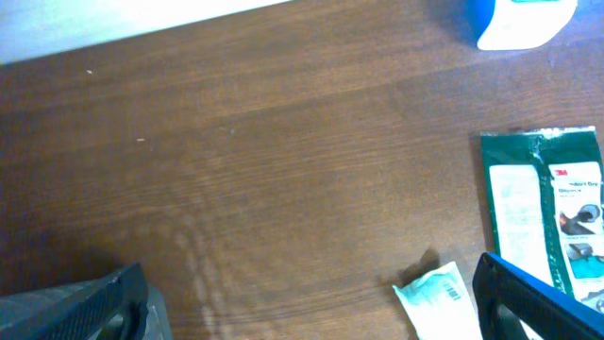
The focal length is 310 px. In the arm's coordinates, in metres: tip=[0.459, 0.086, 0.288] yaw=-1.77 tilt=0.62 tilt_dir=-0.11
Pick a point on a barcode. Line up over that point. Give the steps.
Barcode: pixel (449, 288)
Spot straight below the gripper: (316, 234)
Gap right in the picture ≈ 0.151 m
Gap up in the picture ≈ -0.057 m
Picture right, in the arm's axes = (cos(yaw), sin(yaw)) = (cos(-1.77), sin(-1.77)) = (-0.198, -0.980)
Picture up, in the arm's axes = (-sin(yaw), cos(yaw)) = (0.980, -0.198)
Move = gap right × picture right + gap up × picture up = 0.151 × (-0.198, -0.980) + (-0.057) × (0.980, -0.198) = (-0.086, -0.137) m
Goal = tip + move = (0.459, 0.086) + (-0.086, -0.137) = (0.373, -0.051) m
Length of the move = √((-0.086)² + (-0.137)²) = 0.162 m
Lined up to begin with (within 0.02 m)? 0.162 ≥ 0.02, so no
